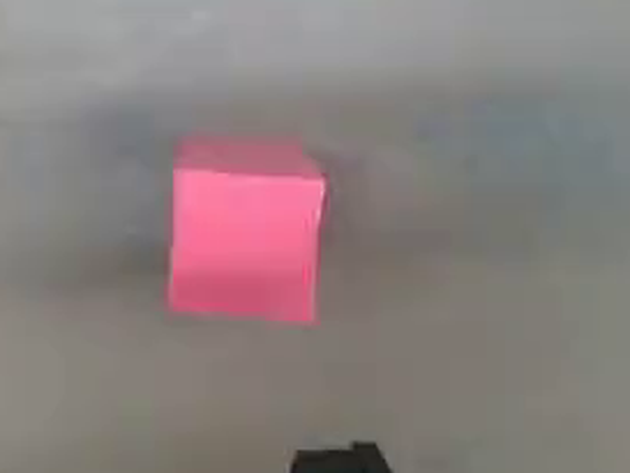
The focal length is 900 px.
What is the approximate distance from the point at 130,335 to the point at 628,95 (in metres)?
0.292

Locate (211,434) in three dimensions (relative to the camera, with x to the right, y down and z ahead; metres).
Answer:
(-0.060, 0.112, 0.511)

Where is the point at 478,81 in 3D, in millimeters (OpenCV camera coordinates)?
(83, -81, 480)

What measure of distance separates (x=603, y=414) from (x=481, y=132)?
6.80 inches

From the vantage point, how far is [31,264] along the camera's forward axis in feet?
1.569

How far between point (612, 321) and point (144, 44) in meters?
0.293

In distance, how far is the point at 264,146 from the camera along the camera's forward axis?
45.6cm

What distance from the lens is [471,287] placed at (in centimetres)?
50.5

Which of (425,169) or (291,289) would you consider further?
(425,169)

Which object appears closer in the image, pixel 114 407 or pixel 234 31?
pixel 234 31

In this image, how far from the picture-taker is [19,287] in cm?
48.0

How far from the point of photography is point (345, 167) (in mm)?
483

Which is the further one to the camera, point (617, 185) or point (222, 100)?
point (617, 185)

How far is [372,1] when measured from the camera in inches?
18.29

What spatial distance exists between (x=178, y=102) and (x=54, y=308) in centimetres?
13.4

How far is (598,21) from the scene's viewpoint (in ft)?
1.571

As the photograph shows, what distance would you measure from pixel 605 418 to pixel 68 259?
12.16 inches

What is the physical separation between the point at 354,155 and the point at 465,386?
0.144 metres

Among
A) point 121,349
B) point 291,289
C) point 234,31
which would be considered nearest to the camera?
point 291,289

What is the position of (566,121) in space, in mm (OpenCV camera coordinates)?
(128, -61, 489)

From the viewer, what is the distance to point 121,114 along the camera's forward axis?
1.524ft

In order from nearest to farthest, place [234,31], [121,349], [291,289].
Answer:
1. [291,289]
2. [234,31]
3. [121,349]

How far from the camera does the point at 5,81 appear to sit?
0.454 m
